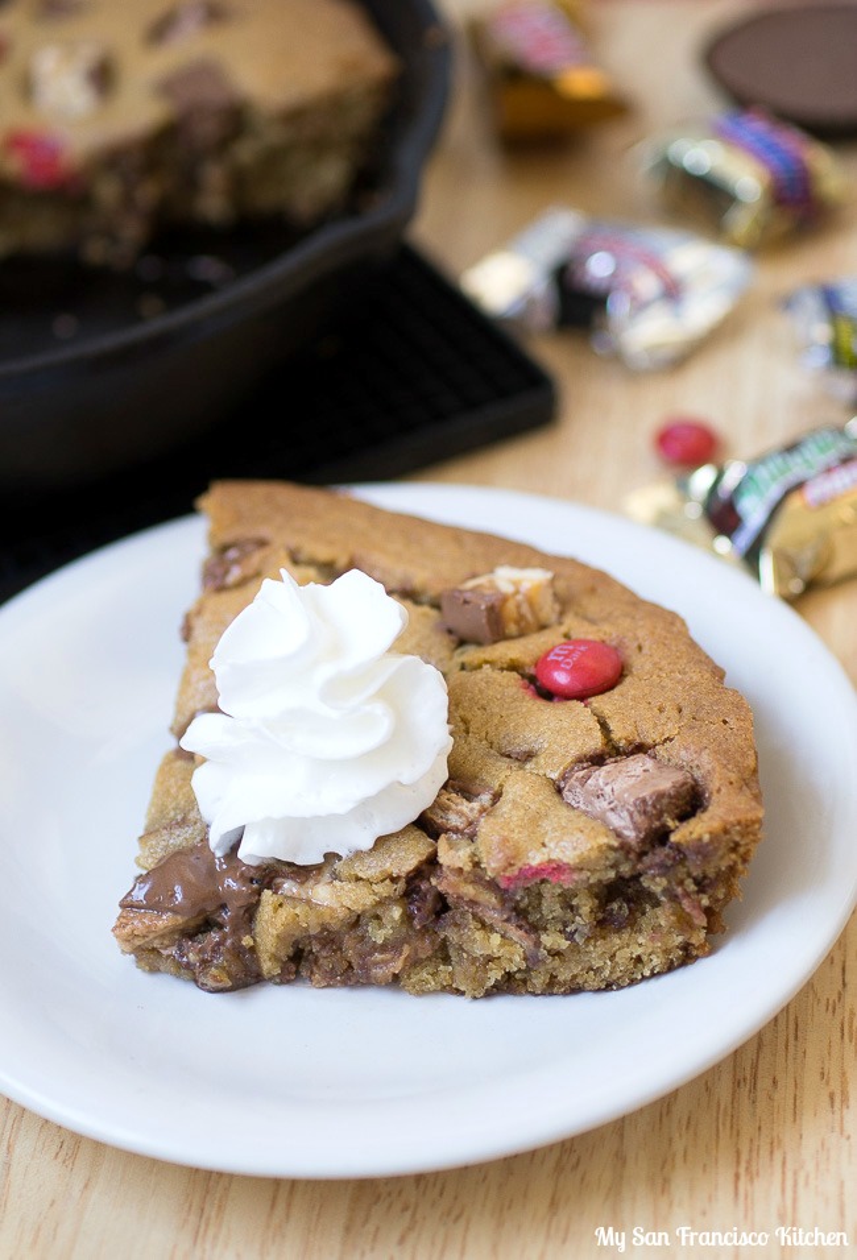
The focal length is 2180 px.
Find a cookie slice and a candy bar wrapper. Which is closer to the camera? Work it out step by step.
Cookie slice: at (520, 798), depth ≈ 31.4 cm
Candy bar wrapper: at (612, 284), depth ≈ 46.9 cm
Depths: 31.4 < 46.9
Closer to the camera: cookie slice
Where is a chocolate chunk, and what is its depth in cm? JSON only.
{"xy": [206, 912], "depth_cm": 31.4}
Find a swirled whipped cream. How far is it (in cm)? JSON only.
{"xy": [318, 725], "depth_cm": 31.2}
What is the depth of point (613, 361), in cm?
47.8
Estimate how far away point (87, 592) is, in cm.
38.2
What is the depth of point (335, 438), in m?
0.45
